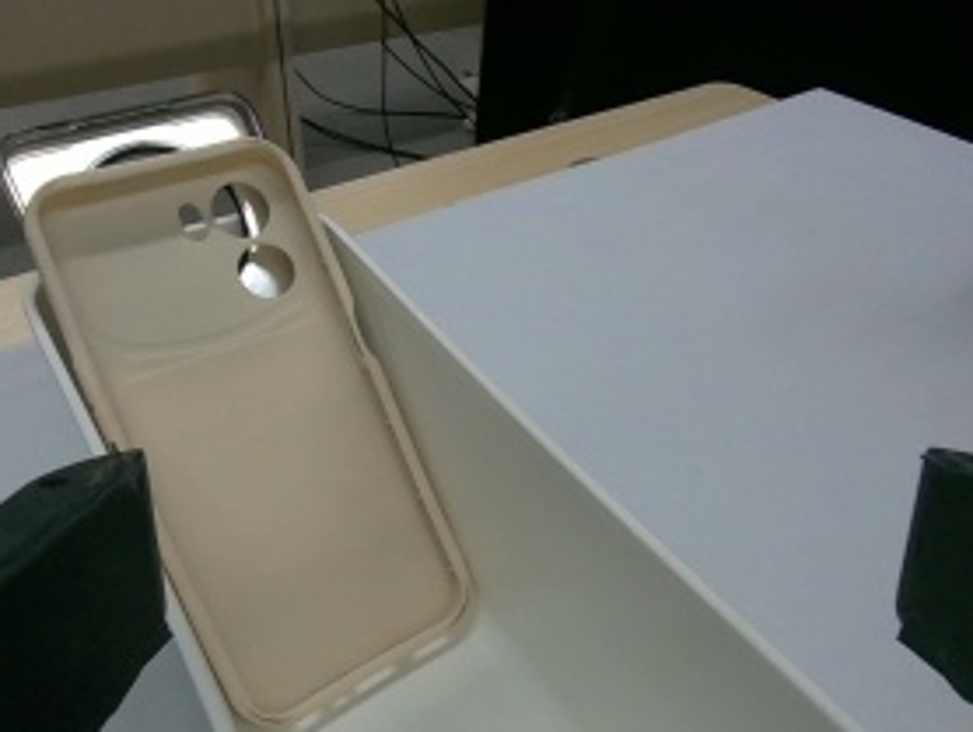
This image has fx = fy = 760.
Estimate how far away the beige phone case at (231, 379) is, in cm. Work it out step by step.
Real size ≈ 17.2 cm
Opposite edges: (136, 159), (366, 689)
Size in pixels = sqrt((366 - 136)^2 + (689 - 159)^2) = 578 px
Depth = focal length * real size / size in pixels = 760 * 17.2 / 578 = 22.6 cm
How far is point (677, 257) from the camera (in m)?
0.442
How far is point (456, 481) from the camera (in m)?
0.234
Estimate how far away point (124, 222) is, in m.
0.226
